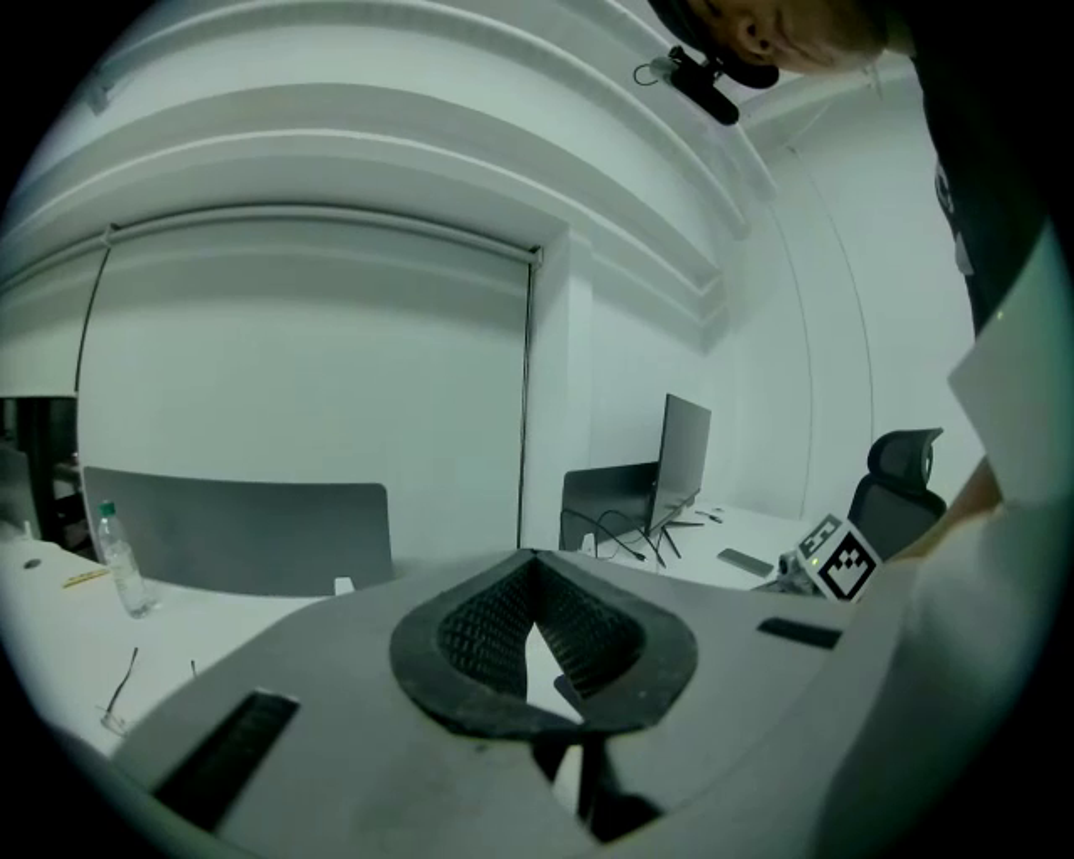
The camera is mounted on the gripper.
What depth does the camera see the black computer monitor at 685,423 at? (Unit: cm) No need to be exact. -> About 69 centimetres.
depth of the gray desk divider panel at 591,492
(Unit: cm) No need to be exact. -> About 70 centimetres.
